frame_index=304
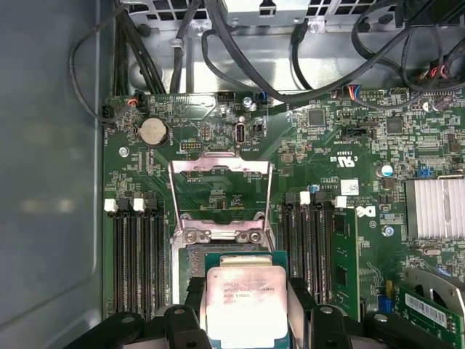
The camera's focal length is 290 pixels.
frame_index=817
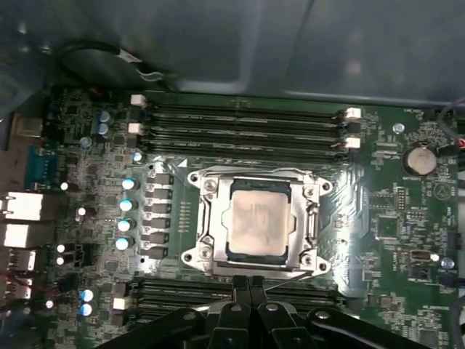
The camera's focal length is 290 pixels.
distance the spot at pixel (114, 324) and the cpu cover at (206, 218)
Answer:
Just about 3.5in.
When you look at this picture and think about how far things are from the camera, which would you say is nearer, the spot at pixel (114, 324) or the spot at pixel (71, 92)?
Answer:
Looks like the spot at pixel (114, 324).
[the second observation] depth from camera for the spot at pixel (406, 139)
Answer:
The spot at pixel (406, 139) sits about 8.2in away.
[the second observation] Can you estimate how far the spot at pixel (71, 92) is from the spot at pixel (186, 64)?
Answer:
roughly 3.8in
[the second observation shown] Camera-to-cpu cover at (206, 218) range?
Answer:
I'd estimate 7.8in.
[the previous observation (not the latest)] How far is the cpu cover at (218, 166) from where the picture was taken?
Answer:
8.5in.
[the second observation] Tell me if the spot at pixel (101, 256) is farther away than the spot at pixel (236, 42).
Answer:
yep
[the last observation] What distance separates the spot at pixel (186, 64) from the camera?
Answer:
Maybe 7.1in.
